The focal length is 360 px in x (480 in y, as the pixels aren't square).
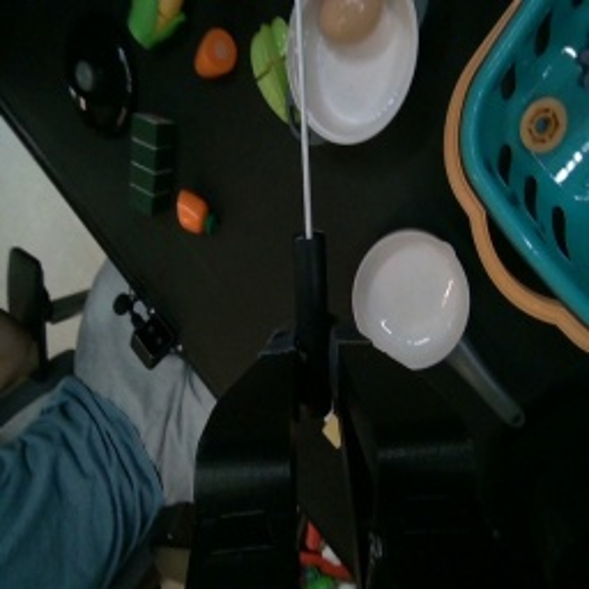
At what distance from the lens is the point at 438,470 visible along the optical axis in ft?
0.24

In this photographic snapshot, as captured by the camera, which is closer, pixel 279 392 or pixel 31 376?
pixel 279 392

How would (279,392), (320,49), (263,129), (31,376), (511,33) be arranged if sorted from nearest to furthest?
(279,392)
(511,33)
(320,49)
(263,129)
(31,376)

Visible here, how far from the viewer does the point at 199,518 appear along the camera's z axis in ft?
0.24

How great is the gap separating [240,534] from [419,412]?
43 mm

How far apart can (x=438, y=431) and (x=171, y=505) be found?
90.6 centimetres

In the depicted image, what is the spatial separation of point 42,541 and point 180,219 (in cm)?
56.9

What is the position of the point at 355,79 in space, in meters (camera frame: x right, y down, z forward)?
(0.060, -0.162, 0.364)

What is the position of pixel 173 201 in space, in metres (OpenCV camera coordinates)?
(-0.164, -0.093, 0.485)

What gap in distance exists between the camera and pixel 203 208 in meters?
0.45

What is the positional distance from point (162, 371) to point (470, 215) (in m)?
0.67

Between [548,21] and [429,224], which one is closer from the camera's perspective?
[548,21]

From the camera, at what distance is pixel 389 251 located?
0.38 meters

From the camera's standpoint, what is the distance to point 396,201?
381 mm

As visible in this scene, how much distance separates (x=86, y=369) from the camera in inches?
30.75

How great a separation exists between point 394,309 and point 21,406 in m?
0.87

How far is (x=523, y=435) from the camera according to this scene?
15.24 inches

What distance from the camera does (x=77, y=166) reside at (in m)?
0.54

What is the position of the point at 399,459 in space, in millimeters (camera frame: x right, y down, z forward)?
(21, 25, 72)

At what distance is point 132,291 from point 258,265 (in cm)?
22.7

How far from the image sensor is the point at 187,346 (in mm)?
543

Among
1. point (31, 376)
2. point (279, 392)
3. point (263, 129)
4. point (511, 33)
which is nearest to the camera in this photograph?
point (279, 392)

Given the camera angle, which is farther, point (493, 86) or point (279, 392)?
point (493, 86)
